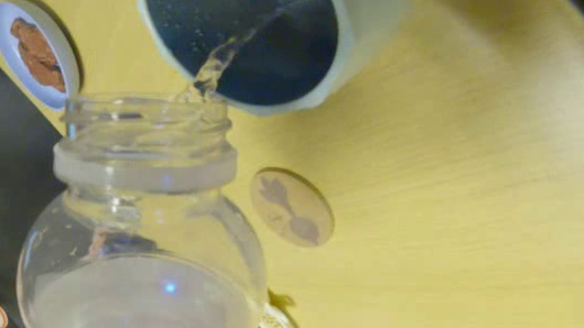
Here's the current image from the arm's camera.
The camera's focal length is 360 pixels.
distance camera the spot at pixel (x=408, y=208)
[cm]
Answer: 26.1 cm
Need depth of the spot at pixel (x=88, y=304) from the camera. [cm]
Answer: 6.1 cm
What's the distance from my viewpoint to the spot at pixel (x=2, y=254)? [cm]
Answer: 49.8 cm
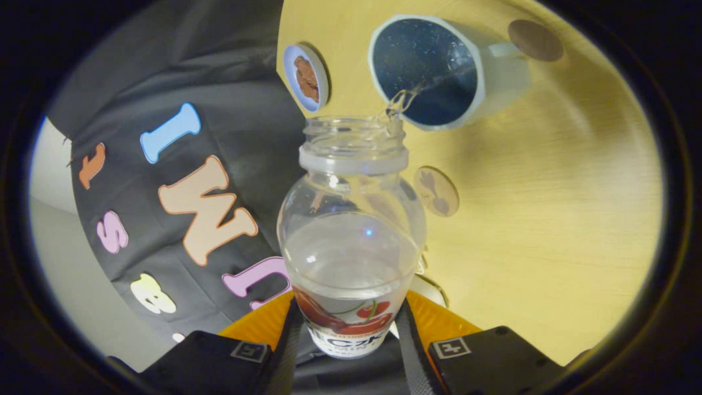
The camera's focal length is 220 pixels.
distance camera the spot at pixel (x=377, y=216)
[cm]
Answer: 7.9 cm
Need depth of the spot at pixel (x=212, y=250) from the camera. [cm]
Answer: 64.0 cm
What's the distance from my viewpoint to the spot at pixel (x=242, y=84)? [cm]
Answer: 64.9 cm
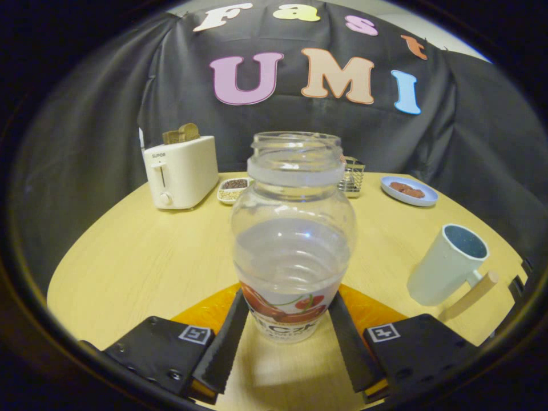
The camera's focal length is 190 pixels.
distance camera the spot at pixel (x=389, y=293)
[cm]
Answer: 17.4 cm
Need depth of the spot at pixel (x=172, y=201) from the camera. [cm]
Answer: 36.1 cm
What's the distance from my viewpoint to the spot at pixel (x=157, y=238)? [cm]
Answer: 29.3 cm
